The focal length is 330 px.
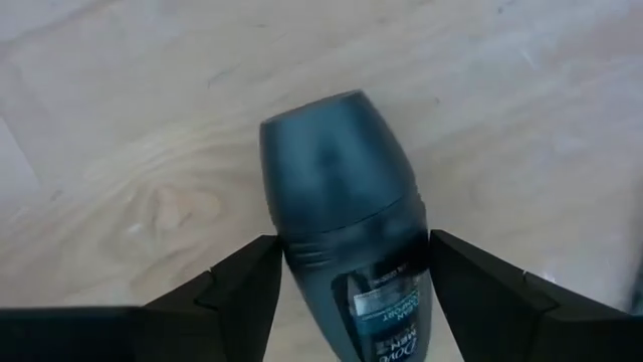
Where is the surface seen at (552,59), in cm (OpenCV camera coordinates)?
(8.1, -4.4, 11.4)

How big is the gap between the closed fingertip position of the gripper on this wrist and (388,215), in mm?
20

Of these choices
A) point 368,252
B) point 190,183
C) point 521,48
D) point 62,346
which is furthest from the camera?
point 190,183

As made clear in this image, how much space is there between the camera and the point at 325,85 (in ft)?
0.399

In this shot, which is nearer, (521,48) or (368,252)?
(368,252)

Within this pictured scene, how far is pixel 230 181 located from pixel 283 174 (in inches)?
1.89

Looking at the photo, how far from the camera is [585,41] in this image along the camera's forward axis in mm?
112

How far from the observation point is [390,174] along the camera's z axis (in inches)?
3.76

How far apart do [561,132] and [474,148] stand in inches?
1.24

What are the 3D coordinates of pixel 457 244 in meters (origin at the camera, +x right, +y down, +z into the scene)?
(0.037, 0.017, 0.091)

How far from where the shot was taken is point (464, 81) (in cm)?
11.8

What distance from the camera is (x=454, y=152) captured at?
0.407 feet

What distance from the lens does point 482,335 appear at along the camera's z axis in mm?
75

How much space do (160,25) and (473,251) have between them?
0.132 metres

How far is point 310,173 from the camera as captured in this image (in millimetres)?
91

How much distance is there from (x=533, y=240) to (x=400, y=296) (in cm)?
6.9

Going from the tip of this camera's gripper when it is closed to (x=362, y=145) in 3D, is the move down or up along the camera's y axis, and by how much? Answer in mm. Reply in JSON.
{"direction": "up", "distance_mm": 30}

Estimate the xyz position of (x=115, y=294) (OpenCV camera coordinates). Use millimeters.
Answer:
(-97, 51, 149)

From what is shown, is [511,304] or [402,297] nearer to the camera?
[511,304]

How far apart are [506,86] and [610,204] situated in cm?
6.2

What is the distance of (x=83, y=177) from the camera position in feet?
0.448

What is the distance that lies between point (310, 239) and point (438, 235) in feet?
0.129

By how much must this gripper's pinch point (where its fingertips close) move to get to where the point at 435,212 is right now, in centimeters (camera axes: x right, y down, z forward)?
(3.4, -0.8, 2.0)

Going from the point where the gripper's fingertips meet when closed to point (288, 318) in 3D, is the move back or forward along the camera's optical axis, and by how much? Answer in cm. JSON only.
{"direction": "forward", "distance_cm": 3.6}

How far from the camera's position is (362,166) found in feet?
0.302

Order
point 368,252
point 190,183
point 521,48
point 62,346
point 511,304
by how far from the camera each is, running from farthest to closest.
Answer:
point 190,183 > point 521,48 > point 368,252 > point 511,304 > point 62,346

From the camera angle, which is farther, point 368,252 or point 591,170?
point 591,170
